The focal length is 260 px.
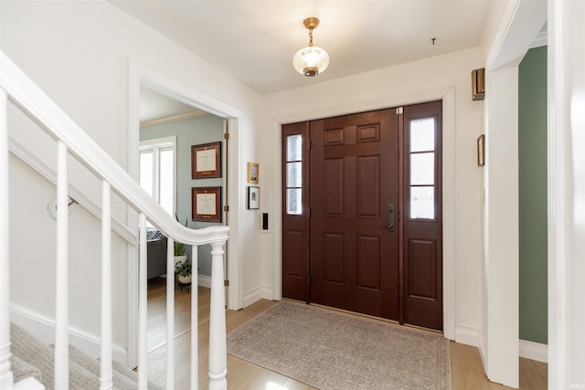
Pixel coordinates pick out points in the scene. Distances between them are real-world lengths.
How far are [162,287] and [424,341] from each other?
3.40 m

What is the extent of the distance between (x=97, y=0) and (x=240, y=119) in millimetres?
1520

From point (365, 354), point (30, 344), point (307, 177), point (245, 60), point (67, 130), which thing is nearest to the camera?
point (67, 130)

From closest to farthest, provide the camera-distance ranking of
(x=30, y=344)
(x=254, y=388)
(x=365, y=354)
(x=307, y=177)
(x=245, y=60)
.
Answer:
1. (x=30, y=344)
2. (x=254, y=388)
3. (x=365, y=354)
4. (x=245, y=60)
5. (x=307, y=177)

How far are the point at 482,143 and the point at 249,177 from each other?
229 centimetres

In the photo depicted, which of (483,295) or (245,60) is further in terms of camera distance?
(245,60)

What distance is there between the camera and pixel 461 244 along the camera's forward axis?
7.69ft

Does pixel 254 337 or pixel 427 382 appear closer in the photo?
pixel 427 382

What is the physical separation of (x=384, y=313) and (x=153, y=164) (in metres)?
4.17

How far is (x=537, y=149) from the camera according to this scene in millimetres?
2016

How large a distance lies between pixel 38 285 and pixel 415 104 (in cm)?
317

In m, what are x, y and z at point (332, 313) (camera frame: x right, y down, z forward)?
(0.43, 1.30, 2.87)

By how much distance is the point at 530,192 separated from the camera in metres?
2.04

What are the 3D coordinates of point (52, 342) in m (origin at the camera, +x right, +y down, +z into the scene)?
(-1.34, 0.82, 1.46)

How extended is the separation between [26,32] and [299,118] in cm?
230

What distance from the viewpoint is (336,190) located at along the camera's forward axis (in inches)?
117

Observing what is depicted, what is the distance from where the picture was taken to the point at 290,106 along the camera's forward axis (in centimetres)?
323

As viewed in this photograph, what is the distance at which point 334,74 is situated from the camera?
2.83m

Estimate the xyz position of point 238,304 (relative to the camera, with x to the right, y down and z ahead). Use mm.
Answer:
(-616, 1242, 2975)

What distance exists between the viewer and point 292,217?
3.24 meters

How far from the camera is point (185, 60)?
236 centimetres

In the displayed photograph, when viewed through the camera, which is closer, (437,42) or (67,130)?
(67,130)

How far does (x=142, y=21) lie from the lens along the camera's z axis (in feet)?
6.59
